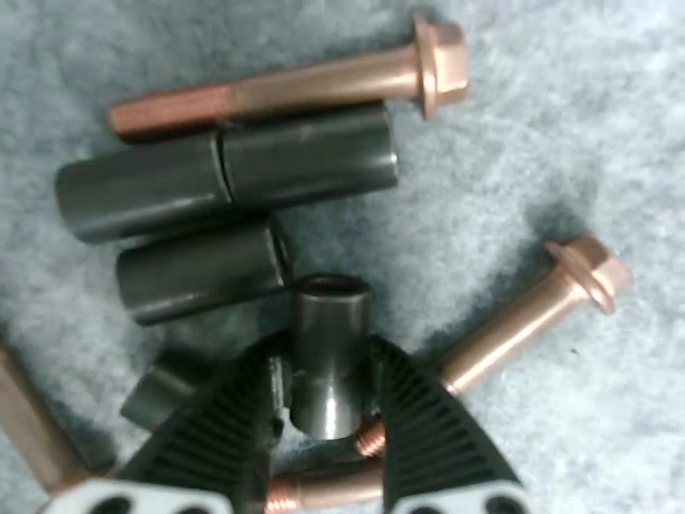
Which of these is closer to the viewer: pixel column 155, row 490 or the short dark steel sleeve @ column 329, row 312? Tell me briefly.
Pixel column 155, row 490, it seems.

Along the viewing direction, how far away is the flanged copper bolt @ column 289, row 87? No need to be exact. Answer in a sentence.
I'd estimate 9 cm.

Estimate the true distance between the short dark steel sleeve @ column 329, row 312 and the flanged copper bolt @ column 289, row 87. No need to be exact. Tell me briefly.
Close to 5 cm.

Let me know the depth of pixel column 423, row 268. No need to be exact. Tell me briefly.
11 cm from the camera.

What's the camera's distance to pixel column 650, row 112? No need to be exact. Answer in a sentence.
The camera is 10 cm from pixel column 650, row 112.

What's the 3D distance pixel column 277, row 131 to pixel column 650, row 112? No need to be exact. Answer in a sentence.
They're about 8 cm apart.

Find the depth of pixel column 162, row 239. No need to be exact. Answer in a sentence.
The depth is 11 cm.

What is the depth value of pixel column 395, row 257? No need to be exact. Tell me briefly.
Roughly 11 cm from the viewpoint.

